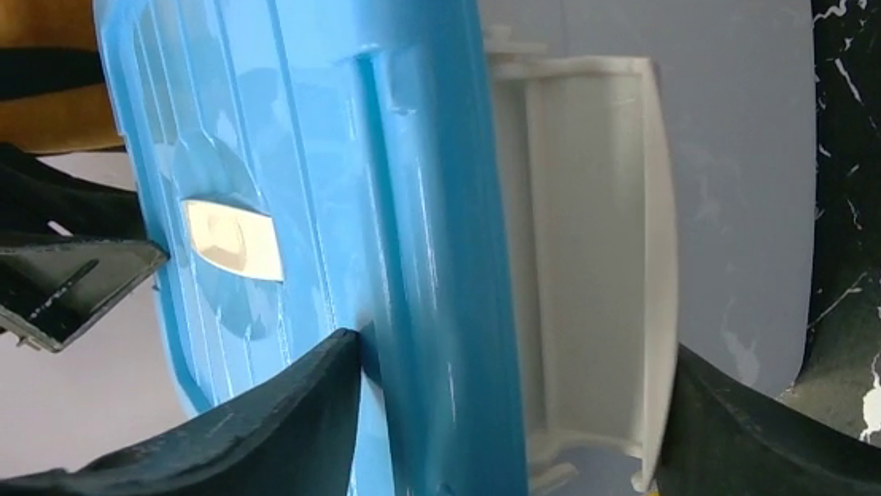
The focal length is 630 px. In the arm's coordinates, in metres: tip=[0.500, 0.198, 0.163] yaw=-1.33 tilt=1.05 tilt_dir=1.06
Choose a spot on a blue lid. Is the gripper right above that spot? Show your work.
Blue lid: pixel (291, 45)
Going straight down, the gripper lands at: (754, 272)
Error right in the image ≈ -0.031 m
Error up in the image ≈ 0.069 m
Image right, in the arm's axes = (cos(yaw), sin(yaw)) = (cos(-1.33), sin(-1.33)) = (0.238, -0.971)
Image up, in the arm's axes = (-sin(yaw), cos(yaw)) = (0.971, 0.238)
Move = error right × image right + error up × image up = -0.031 × (0.238, -0.971) + 0.069 × (0.971, 0.238) = (0.060, 0.047) m
New position = tip + move = (0.500, 0.198) + (0.060, 0.047) = (0.560, 0.245) m
Length of the move = √(0.060² + 0.047²) = 0.076 m
Lined up (within 0.02 m)? 0.076 ≥ 0.02, so no
